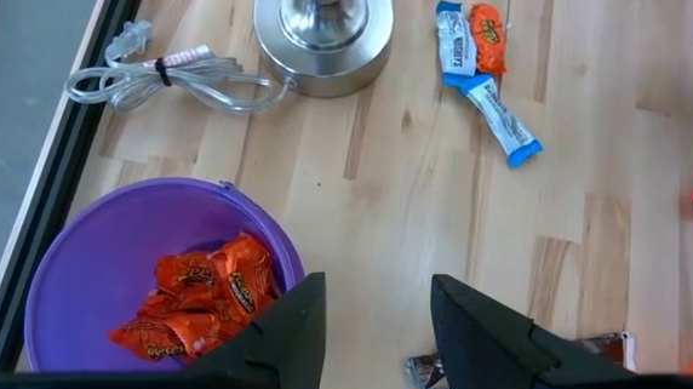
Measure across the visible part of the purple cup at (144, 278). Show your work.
Actual size ≈ 14.3 cm
Edge pixels: (29, 361), (252, 202)
Size in the image = √((252 − 29)² + (361 − 202)²) = 274 px
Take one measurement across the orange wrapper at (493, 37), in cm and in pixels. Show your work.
Actual size ≈ 3.0 cm
Edge pixels: (475, 41), (505, 36)
Size in the image = √((505 − 475)² + (41 − 36)²) = 30 px
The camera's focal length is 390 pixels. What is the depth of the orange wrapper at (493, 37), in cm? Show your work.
Depth = focal length × actual size ÷ size in the image = 390 × 3.0 ÷ 30 = 39.0 cm
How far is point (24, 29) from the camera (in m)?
1.34
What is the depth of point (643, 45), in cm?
38.5
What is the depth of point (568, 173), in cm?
35.7
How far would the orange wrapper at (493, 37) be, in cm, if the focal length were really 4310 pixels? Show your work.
Depth = focal length × actual size ÷ size in the image = 4310 × 3.0 ÷ 30 = 431.0 cm
